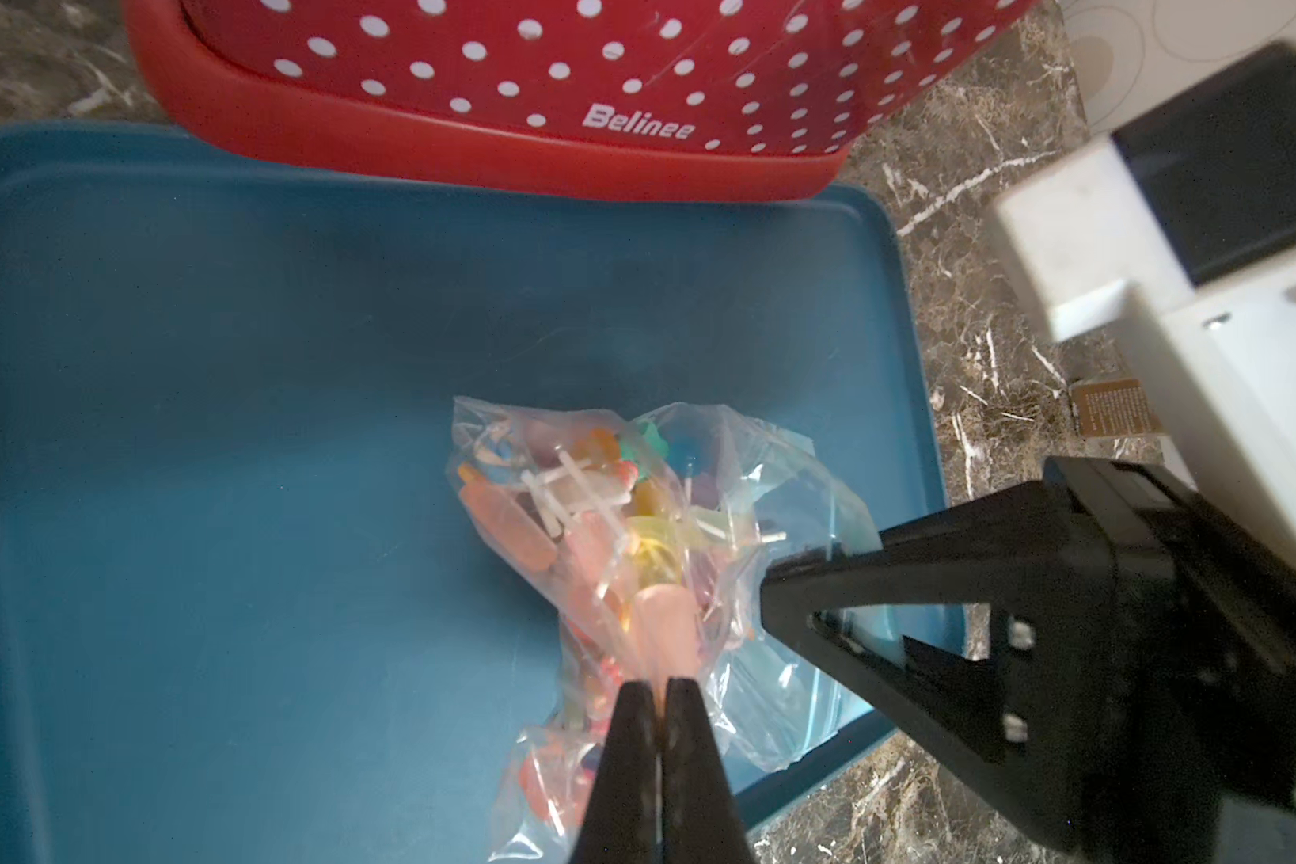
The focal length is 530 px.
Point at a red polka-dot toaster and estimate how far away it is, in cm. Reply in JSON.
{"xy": [562, 39], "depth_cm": 14.2}
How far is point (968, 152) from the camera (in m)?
0.38
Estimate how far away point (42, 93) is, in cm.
15.1
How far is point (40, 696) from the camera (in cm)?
13.5
